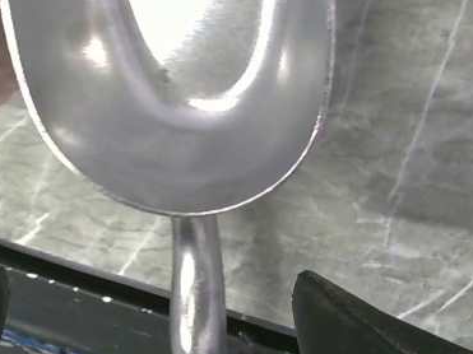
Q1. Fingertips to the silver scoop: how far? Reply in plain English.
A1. The gap is 7.5 cm.

